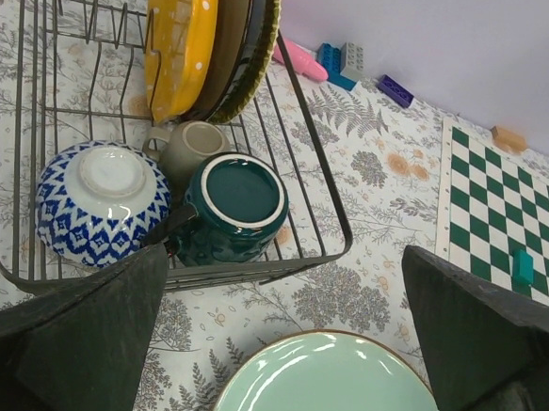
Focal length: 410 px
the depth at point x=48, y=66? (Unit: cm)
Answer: 44.2 cm
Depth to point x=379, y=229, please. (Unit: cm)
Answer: 51.2 cm
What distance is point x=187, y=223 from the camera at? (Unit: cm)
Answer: 30.8 cm
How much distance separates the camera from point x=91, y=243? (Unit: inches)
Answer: 12.3 in
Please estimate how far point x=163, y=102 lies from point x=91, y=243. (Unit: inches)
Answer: 6.0 in
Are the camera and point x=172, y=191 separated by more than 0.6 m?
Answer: Nope
